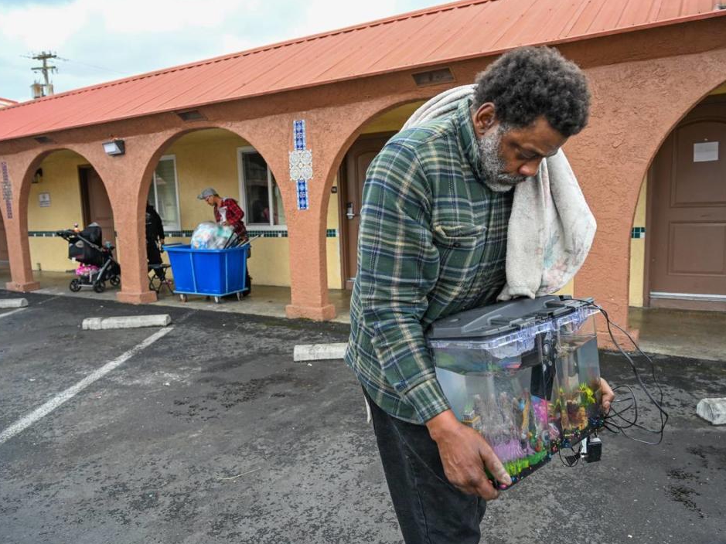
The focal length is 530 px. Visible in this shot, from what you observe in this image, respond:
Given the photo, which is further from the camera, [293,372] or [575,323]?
[293,372]

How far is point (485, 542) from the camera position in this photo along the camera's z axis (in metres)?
2.52

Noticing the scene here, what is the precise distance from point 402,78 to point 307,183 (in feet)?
5.94

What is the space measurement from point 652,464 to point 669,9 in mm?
3977

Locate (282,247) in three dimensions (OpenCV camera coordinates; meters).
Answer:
(-1.47, -0.45, 9.71)

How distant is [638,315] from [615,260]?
1906 mm

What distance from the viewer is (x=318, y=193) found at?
678 cm

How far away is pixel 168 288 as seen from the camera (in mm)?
9819

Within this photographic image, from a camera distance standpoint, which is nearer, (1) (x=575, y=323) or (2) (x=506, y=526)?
(1) (x=575, y=323)

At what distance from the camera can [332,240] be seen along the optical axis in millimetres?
9157

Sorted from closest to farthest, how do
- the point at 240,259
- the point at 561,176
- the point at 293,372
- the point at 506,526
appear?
the point at 561,176, the point at 506,526, the point at 293,372, the point at 240,259

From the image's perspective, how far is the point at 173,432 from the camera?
387 centimetres

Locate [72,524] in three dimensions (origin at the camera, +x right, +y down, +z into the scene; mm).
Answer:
(-1527, 1326, 2776)

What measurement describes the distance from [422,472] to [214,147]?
31.5ft

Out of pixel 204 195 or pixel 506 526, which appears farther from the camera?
pixel 204 195

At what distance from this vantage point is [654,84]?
4749 mm

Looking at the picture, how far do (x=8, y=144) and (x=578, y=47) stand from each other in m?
9.72

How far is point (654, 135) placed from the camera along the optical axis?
4798 mm

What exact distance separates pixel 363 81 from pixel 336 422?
404 cm

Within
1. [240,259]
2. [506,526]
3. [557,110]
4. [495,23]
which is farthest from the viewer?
[240,259]

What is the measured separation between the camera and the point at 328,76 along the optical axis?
6416mm

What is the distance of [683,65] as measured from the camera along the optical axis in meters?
4.61

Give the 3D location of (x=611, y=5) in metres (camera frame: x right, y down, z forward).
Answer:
(2.55, -2.73, 5.44)
